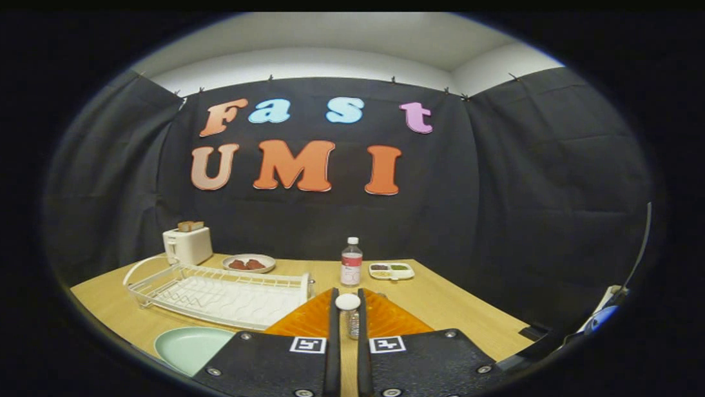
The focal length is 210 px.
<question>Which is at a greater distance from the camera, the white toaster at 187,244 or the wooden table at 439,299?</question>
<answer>The farther one is the white toaster.</answer>
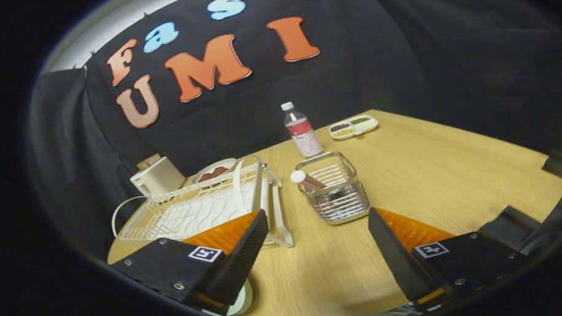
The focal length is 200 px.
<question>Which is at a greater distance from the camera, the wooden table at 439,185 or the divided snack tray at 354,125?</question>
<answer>The farther one is the divided snack tray.</answer>
